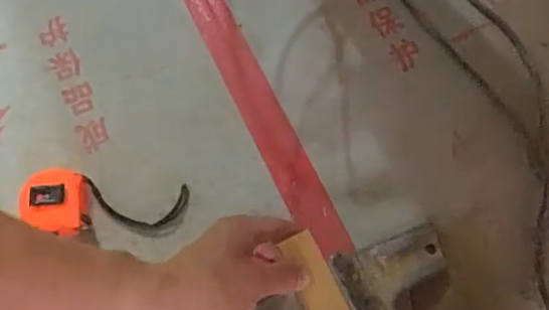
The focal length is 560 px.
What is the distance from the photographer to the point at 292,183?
0.59 m

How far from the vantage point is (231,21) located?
647mm

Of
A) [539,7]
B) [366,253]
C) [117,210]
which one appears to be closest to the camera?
[366,253]

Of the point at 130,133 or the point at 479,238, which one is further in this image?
the point at 130,133

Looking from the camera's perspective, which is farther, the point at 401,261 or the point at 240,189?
the point at 240,189

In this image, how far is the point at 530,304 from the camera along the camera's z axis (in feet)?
1.73

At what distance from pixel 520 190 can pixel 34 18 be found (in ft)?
1.89

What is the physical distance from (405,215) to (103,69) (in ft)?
1.21

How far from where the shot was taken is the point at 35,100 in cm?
62.3

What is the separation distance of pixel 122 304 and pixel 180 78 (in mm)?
343

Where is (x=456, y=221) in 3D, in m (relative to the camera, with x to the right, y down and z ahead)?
(0.182, 0.067, 0.558)

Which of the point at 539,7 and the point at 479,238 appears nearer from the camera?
the point at 479,238

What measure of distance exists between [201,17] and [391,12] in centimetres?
22.0

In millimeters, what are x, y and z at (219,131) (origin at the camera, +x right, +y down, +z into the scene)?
(-60, -26, 613)

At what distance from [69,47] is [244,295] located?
0.40 meters

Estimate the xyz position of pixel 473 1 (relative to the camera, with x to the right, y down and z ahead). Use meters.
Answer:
(0.231, -0.179, 0.653)

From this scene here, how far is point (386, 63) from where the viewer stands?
62.9 cm

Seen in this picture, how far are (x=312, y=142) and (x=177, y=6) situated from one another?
0.751 ft

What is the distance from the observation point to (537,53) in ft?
2.04

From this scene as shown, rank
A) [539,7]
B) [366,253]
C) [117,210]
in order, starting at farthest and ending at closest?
[539,7]
[117,210]
[366,253]

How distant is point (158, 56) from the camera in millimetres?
640

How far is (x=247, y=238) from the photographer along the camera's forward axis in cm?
44.5

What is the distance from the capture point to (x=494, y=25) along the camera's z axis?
64.4 centimetres
